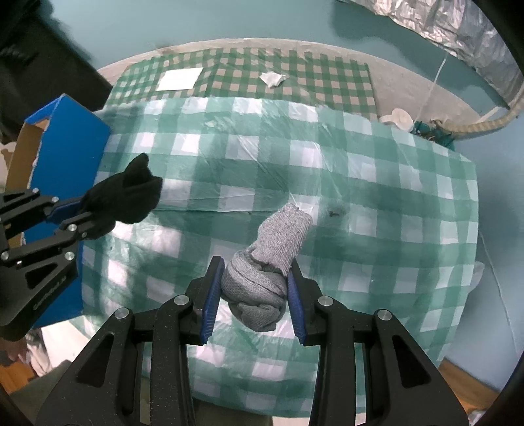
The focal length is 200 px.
distance camera to the grey sock near 253,281: 3.8 in
direct distance the small white scrap near 271,79–the white paper near 184,79: 13.7 in
the grey sock near 253,281 physical width: 1.2 in
